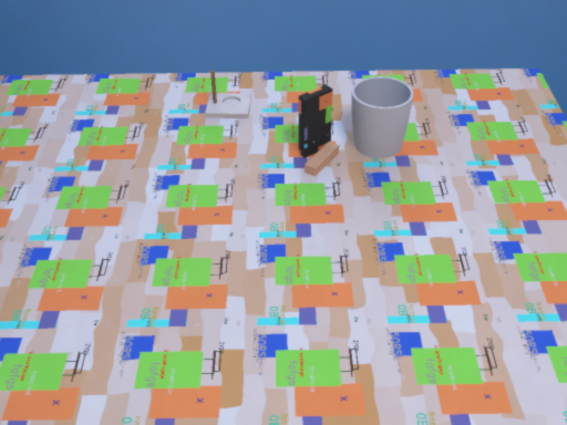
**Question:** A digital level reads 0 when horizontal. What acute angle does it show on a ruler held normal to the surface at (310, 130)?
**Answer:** ~0 deg

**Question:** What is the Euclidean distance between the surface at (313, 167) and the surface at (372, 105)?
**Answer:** ~15.3 cm

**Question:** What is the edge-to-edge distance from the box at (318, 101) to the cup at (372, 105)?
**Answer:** ~2.8 cm

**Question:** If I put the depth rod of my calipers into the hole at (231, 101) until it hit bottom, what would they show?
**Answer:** ~0.5 cm

